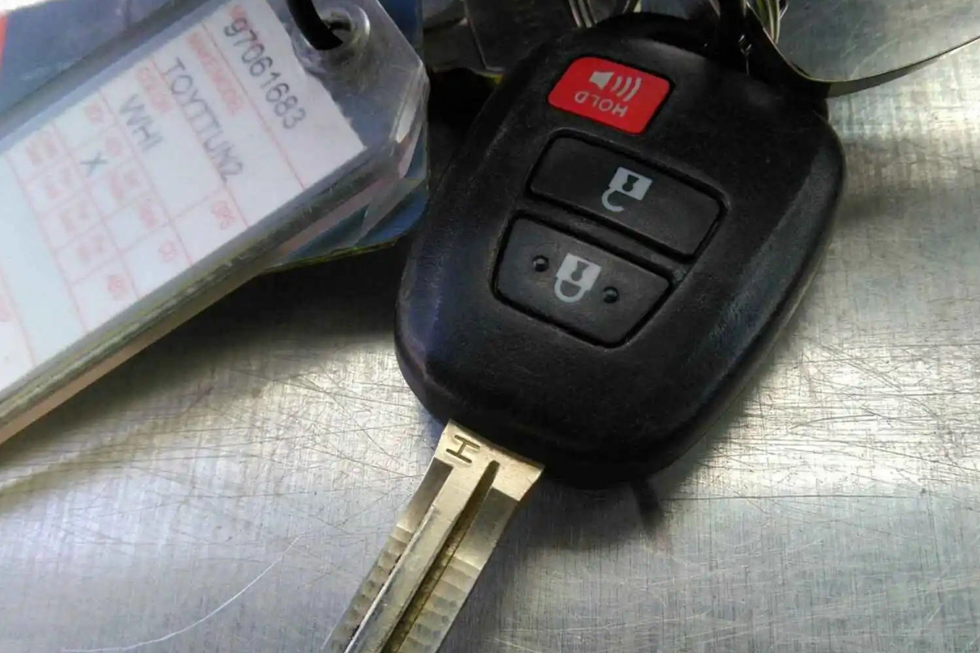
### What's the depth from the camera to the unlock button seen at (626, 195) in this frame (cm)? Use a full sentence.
The z-distance from the camera to the unlock button seen at (626, 195) is 15 cm.

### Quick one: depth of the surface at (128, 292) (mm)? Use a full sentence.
Relative to the camera, the surface at (128, 292) sits at a depth of 151 mm.

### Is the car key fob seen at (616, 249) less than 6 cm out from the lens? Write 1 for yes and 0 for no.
0

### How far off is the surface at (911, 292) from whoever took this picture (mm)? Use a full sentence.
Measured from the camera, the surface at (911, 292) is 165 mm away.

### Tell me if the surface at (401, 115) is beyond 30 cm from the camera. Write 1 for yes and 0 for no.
0

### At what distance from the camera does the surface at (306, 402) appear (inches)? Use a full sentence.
From where the picture was taken, the surface at (306, 402) is about 6 in away.

